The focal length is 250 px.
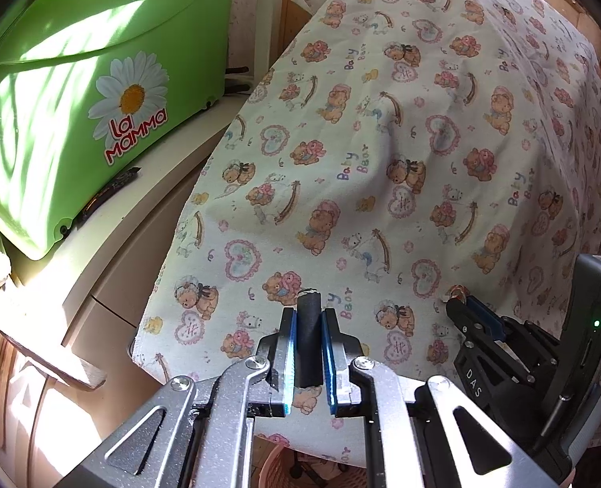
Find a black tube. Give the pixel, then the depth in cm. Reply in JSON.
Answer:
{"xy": [308, 337], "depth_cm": 10.9}

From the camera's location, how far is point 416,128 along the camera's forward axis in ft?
0.576

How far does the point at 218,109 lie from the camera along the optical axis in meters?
0.342

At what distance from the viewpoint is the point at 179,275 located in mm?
186

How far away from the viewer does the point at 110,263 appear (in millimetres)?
207

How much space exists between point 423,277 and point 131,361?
393 millimetres

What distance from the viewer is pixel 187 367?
15.2 centimetres

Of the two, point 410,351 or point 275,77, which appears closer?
point 410,351

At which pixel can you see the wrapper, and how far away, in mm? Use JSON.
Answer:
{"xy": [456, 292], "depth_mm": 200}

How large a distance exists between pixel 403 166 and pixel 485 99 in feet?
0.371

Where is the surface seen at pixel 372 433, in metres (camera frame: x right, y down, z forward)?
(0.019, 0.052, 0.050)

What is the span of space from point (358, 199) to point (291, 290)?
94mm

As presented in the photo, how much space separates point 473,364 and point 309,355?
10.2cm

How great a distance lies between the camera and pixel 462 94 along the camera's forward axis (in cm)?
15.6

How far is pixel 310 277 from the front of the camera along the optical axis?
20.6 cm

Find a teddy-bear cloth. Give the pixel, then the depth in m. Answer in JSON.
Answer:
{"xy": [387, 153], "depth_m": 0.188}

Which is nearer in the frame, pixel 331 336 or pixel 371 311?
pixel 331 336

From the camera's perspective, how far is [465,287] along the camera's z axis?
19.7 centimetres

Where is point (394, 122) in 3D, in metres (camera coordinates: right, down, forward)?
(0.079, -0.104, 0.180)

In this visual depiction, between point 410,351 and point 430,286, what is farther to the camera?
point 430,286
